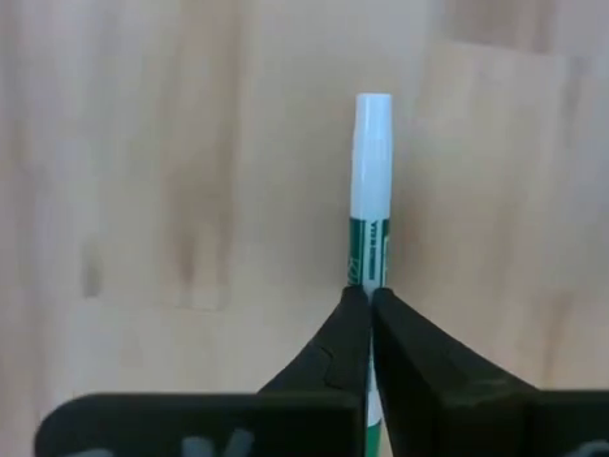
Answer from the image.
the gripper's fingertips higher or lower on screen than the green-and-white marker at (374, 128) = lower
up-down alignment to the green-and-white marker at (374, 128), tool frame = 1.7in up
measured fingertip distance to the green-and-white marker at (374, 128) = 1.7in
